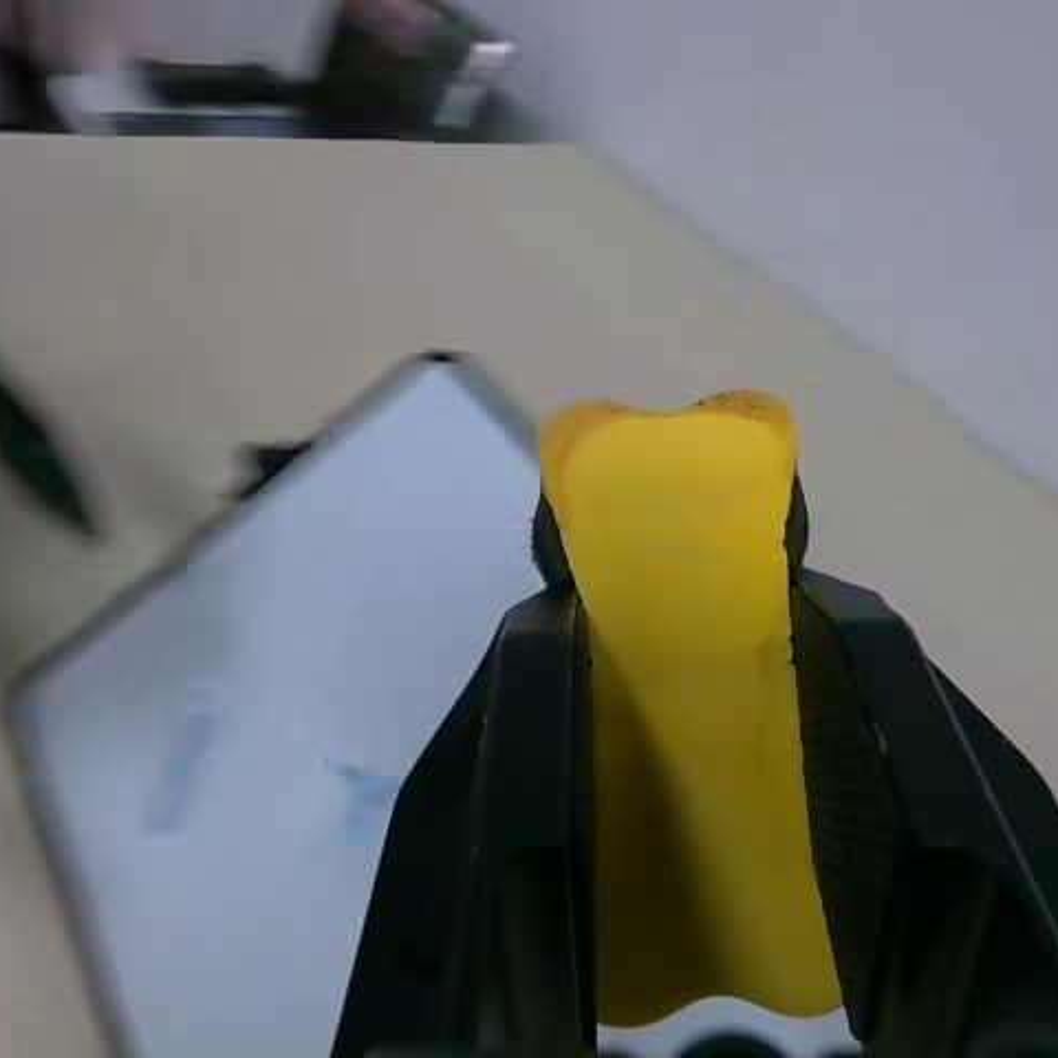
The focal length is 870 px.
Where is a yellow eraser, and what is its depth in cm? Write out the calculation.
Pixel: (688, 706)
Opposite edges: (666, 410), (712, 995)
Apparent span = √((712 - 666)² + (995 - 410)²) = 587 px
Physical span ≈ 5.9 cm
Distance from the camera = focal length · physical span / apparent span = 870 · 5.9 / 587 = 8.7 cm
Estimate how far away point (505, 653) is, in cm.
7.7
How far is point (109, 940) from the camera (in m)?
0.263
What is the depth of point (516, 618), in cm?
8.5
